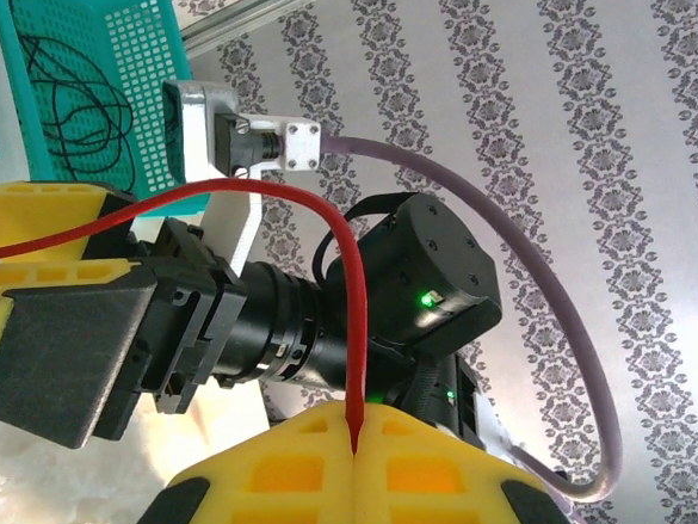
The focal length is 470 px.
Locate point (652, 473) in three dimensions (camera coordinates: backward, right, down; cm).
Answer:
(-68.5, 44.7, 31.1)

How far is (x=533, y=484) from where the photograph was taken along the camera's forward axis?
2.52 inches

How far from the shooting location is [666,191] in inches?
25.31

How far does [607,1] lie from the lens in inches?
25.45

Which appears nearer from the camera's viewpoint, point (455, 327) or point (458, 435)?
point (455, 327)

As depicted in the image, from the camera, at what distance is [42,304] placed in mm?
132

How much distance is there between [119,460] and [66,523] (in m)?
0.080

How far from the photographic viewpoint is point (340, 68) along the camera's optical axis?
31.07 inches

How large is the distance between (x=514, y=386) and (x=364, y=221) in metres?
0.359

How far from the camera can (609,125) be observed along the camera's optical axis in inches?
25.99

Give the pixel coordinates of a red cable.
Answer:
[354,327]

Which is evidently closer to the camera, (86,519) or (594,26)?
(86,519)

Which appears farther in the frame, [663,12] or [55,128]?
[663,12]

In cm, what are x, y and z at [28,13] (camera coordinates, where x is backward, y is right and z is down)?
(-53.9, -37.4, -28.9)

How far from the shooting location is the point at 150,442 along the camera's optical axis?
0.575 metres

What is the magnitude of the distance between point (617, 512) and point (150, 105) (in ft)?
2.975

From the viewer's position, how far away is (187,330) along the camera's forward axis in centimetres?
16.6

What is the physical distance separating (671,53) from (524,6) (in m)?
0.209
